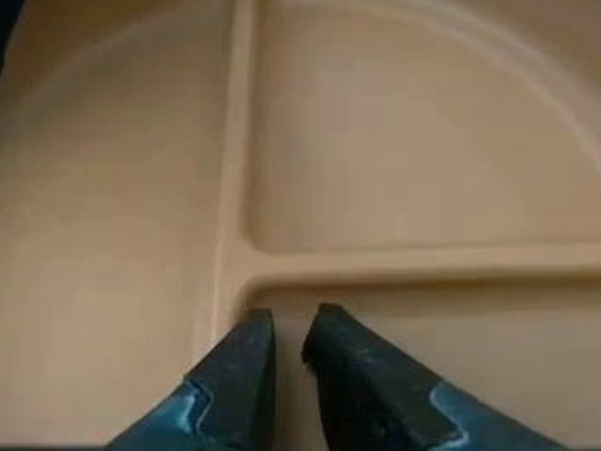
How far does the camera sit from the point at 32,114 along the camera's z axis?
5.33 inches

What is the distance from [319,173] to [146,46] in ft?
0.185

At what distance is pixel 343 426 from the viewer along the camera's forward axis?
0.088 m

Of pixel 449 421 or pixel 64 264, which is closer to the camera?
pixel 449 421

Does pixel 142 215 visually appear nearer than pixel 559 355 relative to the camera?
No

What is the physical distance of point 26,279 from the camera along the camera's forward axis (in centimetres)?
12.3

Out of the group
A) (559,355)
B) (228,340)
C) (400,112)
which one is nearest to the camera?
(228,340)

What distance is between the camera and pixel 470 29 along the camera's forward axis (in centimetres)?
12.7

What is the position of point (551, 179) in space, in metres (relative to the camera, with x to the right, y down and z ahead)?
(0.050, -0.009, 0.117)

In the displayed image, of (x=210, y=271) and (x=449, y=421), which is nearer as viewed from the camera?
(x=449, y=421)

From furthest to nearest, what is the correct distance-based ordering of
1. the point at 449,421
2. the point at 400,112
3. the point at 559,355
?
the point at 400,112 → the point at 559,355 → the point at 449,421

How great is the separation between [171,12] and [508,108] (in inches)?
3.29

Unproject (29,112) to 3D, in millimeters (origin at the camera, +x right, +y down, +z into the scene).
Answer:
(-70, -29, 136)

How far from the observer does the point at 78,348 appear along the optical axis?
4.64 inches

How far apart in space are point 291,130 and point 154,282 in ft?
0.153

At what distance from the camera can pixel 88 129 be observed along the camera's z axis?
13.3 centimetres

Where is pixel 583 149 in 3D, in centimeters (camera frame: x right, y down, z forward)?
(5.7, -1.5, 11.8)

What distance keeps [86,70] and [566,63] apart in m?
0.111

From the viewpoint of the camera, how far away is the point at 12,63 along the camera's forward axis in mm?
133

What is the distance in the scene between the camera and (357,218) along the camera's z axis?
0.394ft

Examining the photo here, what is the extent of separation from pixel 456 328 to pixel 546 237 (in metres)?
0.025

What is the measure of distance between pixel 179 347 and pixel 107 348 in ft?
0.056

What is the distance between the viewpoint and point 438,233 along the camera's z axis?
117 millimetres
